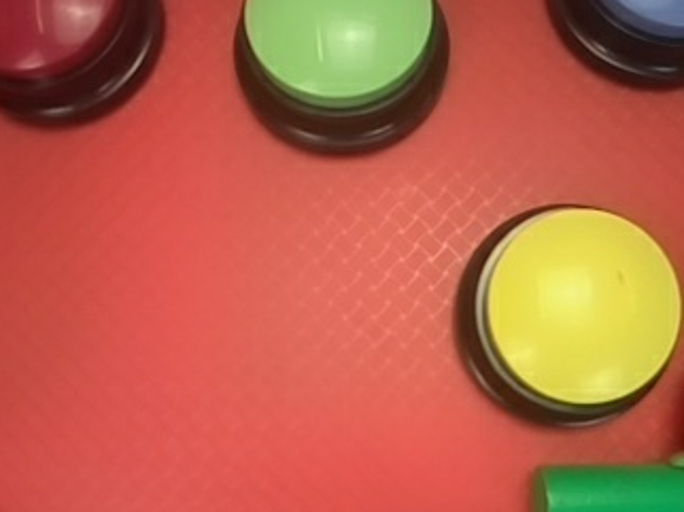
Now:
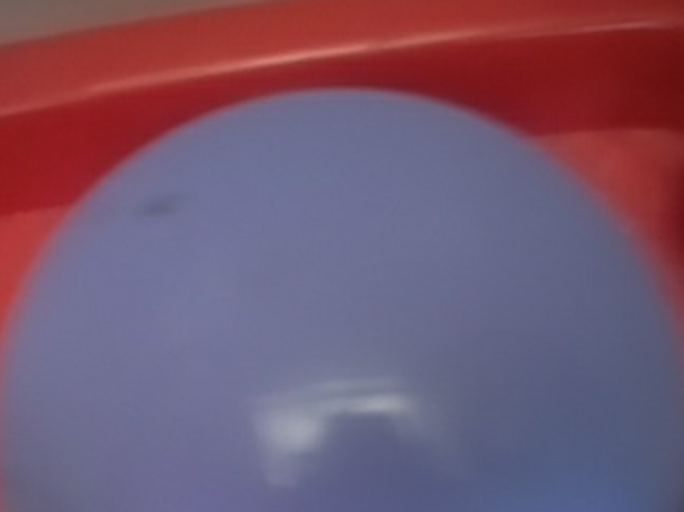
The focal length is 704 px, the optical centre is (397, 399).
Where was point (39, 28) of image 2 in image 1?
out of view
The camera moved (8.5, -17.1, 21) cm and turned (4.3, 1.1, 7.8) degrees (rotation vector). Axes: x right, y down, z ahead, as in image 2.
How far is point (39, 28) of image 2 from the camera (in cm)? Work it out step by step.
Same point in image 1: out of view, so can't triangulate
Estimated depth ≈ 9.3 cm
